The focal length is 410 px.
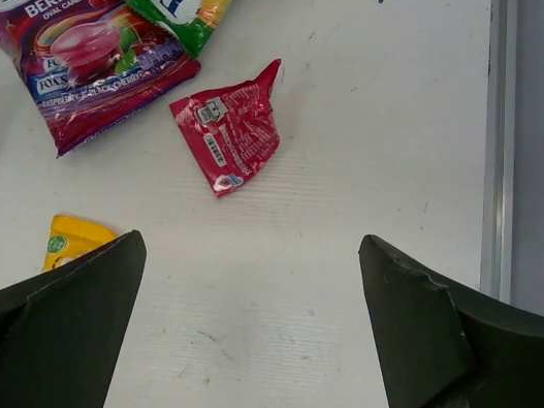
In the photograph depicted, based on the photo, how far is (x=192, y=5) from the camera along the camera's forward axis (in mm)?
305

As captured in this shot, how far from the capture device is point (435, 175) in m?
0.356

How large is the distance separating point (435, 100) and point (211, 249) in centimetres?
23.7

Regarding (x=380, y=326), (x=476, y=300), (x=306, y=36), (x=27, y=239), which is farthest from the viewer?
(x=306, y=36)

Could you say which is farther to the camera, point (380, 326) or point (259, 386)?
point (259, 386)

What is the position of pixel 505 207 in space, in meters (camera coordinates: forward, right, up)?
(0.361, 0.209, -0.003)

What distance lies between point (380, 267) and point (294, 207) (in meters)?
0.221

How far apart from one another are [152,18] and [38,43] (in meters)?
0.089

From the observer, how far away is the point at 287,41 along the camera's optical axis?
1.159ft

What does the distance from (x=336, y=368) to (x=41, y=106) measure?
1.038ft

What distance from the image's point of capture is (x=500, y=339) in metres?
0.062

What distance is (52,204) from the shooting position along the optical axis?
0.330 m

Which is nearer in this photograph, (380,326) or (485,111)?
(380,326)

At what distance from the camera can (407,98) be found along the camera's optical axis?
359mm

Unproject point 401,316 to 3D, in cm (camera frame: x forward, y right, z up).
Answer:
(10.6, 3.4, -2.9)

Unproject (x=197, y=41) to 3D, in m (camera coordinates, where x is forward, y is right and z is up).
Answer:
(0.309, -0.058, 0.125)

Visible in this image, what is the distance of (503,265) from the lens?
0.357m

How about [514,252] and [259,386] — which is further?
[514,252]

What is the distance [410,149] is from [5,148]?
0.344 m

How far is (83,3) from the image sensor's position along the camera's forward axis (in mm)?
311

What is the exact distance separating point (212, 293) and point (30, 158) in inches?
7.41

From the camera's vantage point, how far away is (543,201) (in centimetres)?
34.5

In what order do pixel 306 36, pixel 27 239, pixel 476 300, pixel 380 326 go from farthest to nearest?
pixel 306 36
pixel 27 239
pixel 380 326
pixel 476 300
